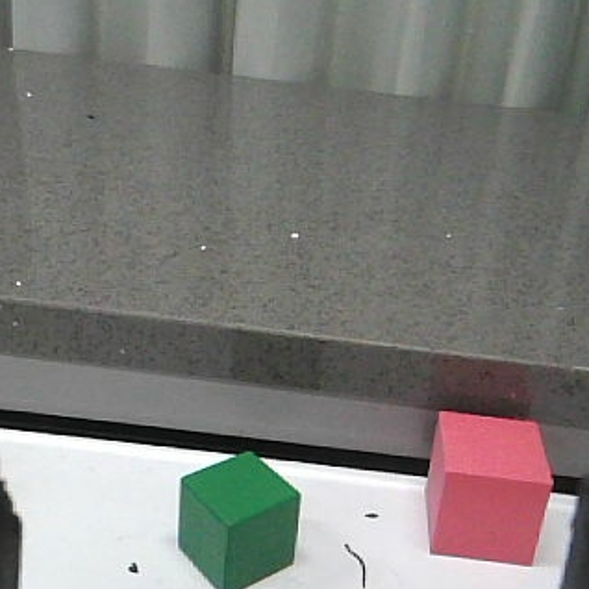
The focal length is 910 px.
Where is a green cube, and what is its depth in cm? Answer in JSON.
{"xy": [238, 512], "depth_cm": 47.4}
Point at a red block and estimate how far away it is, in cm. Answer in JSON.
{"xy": [488, 491], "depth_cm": 50.7}
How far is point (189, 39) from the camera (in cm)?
113.4
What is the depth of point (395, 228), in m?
0.721
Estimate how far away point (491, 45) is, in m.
1.134
